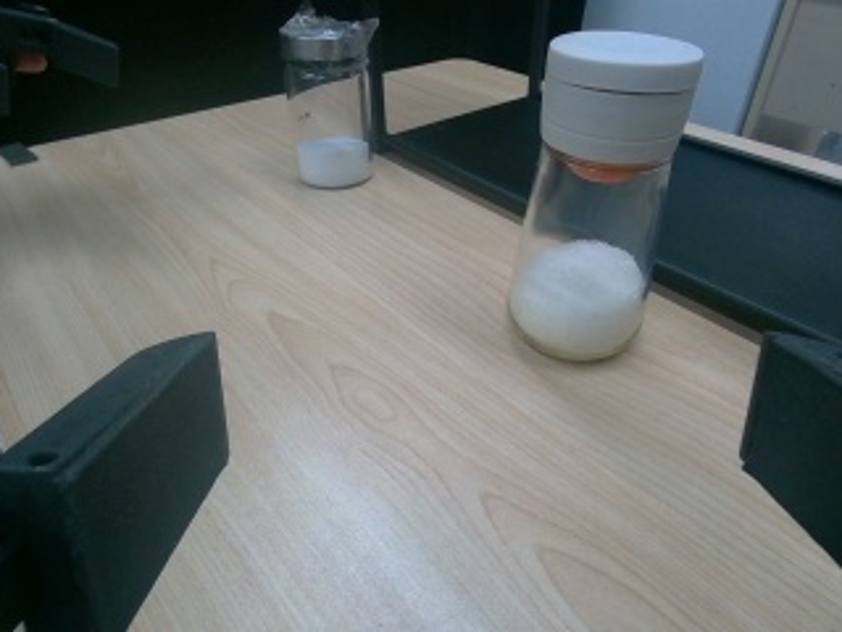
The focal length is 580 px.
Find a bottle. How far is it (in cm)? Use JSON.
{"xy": [622, 75], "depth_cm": 20.4}
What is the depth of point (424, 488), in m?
0.23
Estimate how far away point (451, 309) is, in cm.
32.3
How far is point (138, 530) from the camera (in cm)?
6.7
